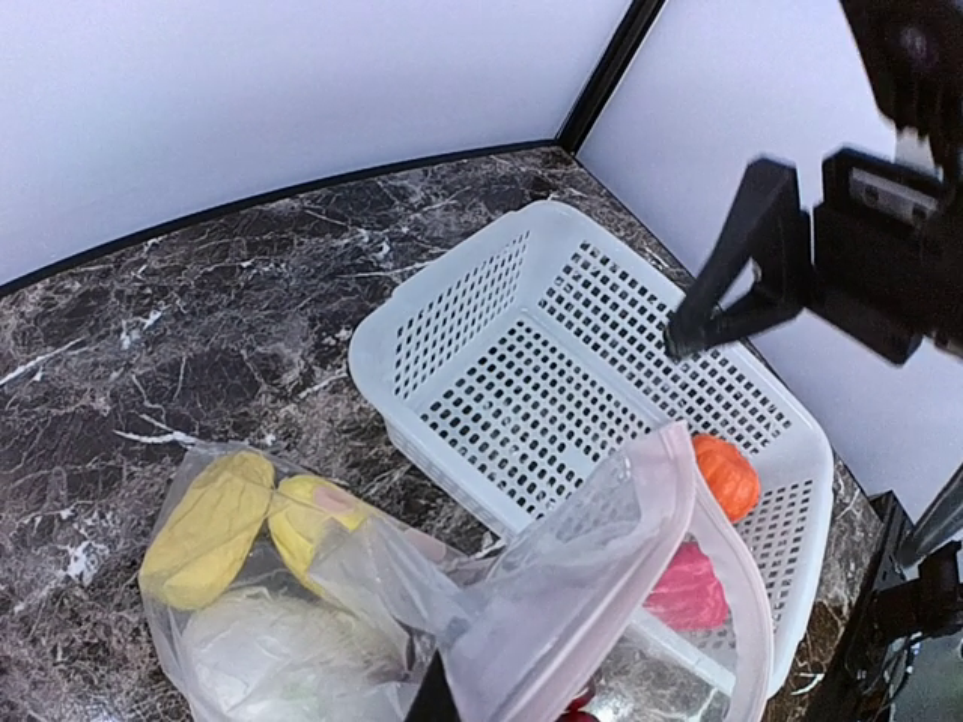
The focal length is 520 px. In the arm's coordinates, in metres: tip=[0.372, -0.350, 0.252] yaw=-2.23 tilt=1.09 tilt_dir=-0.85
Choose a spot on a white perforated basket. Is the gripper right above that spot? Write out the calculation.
White perforated basket: at (509, 364)
Going straight down, the gripper lands at: (366, 665)
Gap right in the picture: about 0.112 m
Gap up in the picture: about 0.247 m
Picture right, in the arm's axes = (cos(yaw), sin(yaw)) = (cos(-2.23), sin(-2.23)) = (-0.612, -0.790)
Picture up, in the arm's axes = (-sin(yaw), cos(yaw)) = (0.790, -0.612)
Move = gap right * picture right + gap up * picture up = 0.112 * (-0.612, -0.790) + 0.247 * (0.790, -0.612) = (0.127, -0.240) m
Target = tip + move = (0.372, -0.350) + (0.127, -0.240) = (0.499, -0.590) m
Distance to move = sqrt(0.127^2 + (-0.240)^2) = 0.272 m
Lined up (within 0.02 m)? 0.272 >= 0.02, so no
